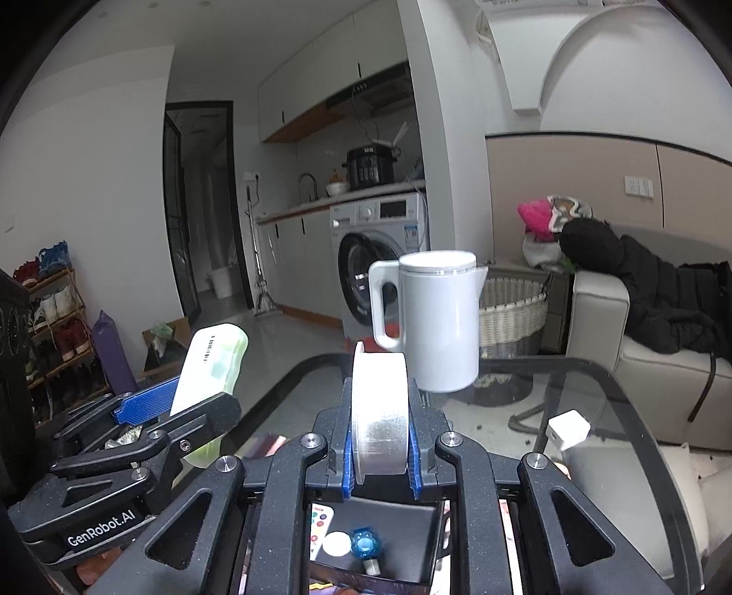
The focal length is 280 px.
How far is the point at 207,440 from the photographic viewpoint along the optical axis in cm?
10.0

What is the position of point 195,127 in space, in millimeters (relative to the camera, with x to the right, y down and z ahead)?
(-2086, -2160, 2117)

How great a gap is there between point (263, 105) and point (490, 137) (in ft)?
6.876

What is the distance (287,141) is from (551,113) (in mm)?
2285

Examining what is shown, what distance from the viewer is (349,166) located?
4.599 ft

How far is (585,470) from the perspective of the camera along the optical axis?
24.0cm

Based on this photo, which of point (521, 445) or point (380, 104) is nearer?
point (521, 445)

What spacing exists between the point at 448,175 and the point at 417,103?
381 mm

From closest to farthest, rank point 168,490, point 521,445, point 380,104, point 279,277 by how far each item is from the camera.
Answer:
point 168,490
point 521,445
point 380,104
point 279,277

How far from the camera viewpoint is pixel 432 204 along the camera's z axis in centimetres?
112.3

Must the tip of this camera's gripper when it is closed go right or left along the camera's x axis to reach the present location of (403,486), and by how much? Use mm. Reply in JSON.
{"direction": "right", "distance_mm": 23}

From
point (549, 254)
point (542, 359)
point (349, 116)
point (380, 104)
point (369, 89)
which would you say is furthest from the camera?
point (349, 116)

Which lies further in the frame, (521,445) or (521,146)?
(521,146)

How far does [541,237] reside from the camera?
1.039 metres

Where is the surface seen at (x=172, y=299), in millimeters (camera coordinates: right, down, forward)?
(-1256, -112, 1366)

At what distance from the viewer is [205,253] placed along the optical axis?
2.730 meters

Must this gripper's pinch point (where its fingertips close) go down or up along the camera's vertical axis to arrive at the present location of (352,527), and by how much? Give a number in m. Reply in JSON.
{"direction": "down", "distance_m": 0.182}

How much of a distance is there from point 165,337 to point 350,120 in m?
2.045

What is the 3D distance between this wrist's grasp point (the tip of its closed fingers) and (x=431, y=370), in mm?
348

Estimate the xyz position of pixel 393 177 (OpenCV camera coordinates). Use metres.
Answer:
(0.081, -0.798, 1.465)

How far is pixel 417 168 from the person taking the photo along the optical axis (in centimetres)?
115.3

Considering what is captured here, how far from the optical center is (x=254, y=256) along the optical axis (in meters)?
2.335

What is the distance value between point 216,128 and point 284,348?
2.804m

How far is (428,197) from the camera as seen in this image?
3.682ft

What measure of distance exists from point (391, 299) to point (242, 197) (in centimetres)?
180.1

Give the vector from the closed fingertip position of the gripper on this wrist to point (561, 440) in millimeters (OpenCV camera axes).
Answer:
(238, 125, 155)

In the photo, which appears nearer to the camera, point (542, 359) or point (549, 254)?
point (542, 359)
